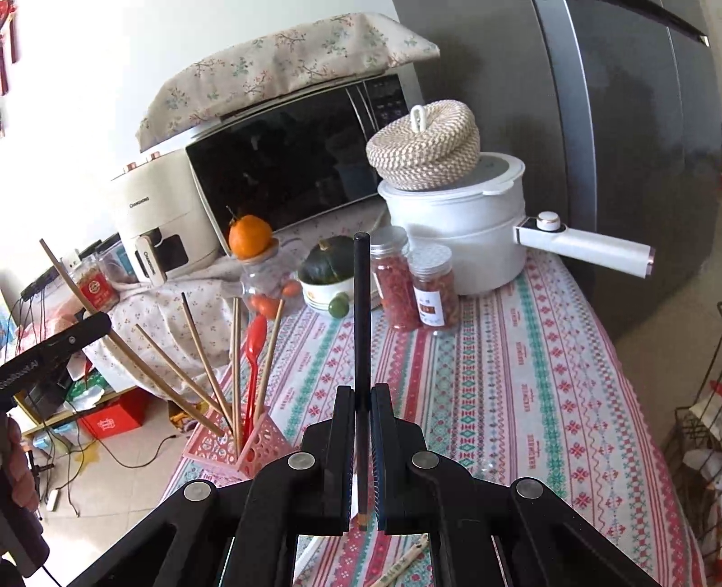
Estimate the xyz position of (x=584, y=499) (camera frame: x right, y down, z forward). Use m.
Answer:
(0.204, 0.180, 0.216)

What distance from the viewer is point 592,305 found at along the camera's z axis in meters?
0.563

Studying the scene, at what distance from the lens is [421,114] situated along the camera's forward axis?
433mm

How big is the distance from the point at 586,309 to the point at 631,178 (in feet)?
1.021

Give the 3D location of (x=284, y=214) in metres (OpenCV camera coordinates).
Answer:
(-0.161, -0.185, 0.660)

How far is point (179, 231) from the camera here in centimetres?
66.4

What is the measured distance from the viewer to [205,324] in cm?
71.6

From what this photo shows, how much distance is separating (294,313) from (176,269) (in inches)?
12.94

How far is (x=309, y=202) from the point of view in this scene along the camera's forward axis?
0.665 m

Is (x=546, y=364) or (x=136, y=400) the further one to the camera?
(x=136, y=400)

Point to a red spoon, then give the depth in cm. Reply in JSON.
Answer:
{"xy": [254, 361], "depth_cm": 30.5}

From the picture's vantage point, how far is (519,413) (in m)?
0.326

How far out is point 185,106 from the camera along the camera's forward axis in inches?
18.24

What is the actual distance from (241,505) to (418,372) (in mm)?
381

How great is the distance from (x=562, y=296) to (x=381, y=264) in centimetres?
28.6

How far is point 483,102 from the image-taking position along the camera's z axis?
23.77 inches

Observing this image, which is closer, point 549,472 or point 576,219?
point 549,472

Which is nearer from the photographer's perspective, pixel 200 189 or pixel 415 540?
pixel 415 540
